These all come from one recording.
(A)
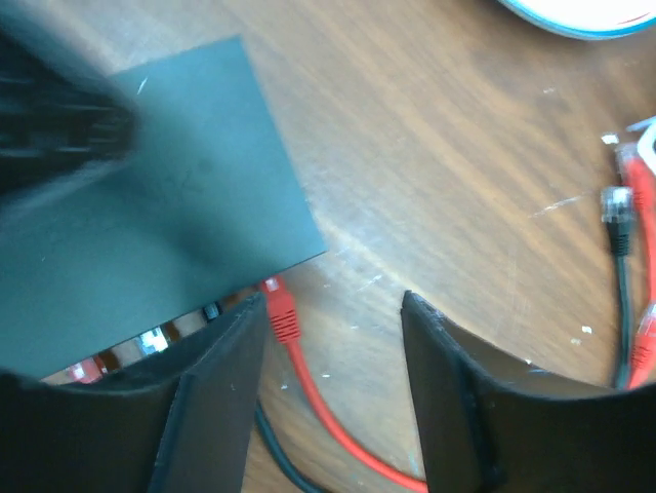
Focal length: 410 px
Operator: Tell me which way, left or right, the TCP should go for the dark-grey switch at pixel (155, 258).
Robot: left
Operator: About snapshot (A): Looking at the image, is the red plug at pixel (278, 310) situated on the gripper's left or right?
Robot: Hmm, left.
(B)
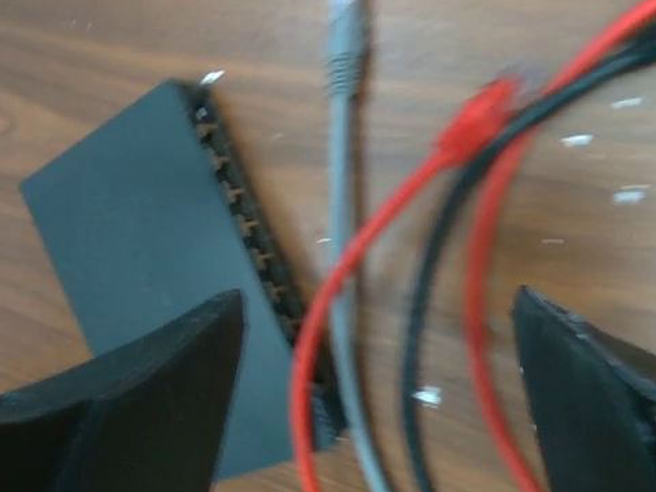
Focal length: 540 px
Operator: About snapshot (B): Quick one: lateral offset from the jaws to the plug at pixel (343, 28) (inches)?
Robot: I'd say 0.5in to the left.
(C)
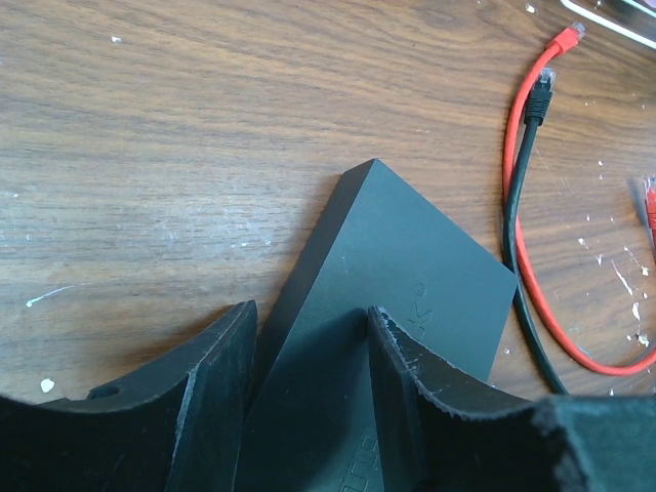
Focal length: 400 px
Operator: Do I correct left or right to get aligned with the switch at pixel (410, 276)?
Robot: The switch at pixel (410, 276)? right.
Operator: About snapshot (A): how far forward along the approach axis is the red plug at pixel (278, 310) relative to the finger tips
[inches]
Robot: Around 0.7in forward.
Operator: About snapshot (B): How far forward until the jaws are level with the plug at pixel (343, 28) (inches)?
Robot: 4.3in ahead.
